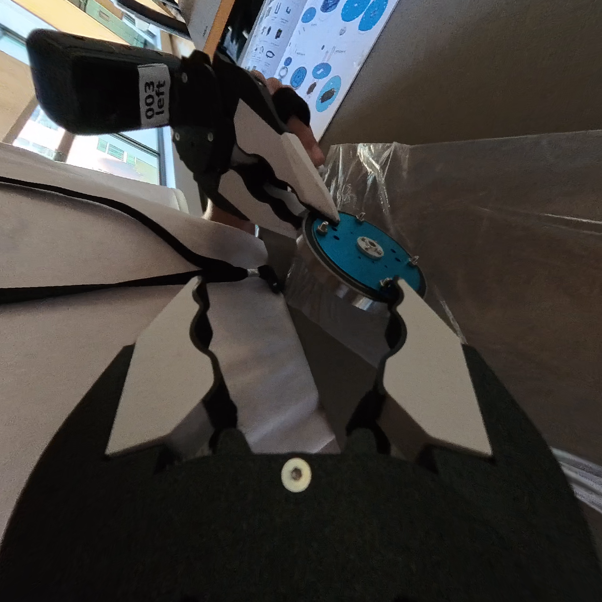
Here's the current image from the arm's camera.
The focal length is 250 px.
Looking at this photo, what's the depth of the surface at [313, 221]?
approx. 16.5cm
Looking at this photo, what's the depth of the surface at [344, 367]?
approx. 22.5cm
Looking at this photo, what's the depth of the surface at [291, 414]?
approx. 22.4cm
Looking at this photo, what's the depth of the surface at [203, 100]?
approx. 17.8cm
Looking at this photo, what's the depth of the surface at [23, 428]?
approx. 13.4cm
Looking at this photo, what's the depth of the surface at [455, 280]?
approx. 17.0cm
